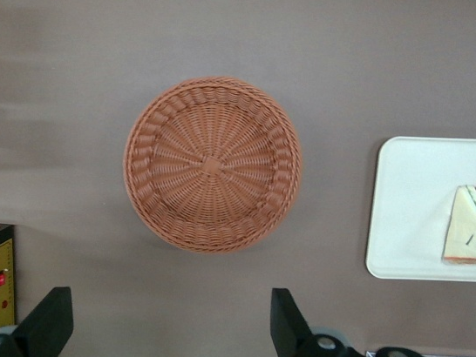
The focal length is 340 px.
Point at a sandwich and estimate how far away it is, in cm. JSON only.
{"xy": [460, 237], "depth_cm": 62.5}
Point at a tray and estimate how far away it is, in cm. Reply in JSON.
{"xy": [411, 206], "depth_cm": 61.7}
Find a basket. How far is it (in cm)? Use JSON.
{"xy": [213, 165], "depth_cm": 59.7}
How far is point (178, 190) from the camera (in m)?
0.605
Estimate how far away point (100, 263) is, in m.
0.644
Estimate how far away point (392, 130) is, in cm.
59.9
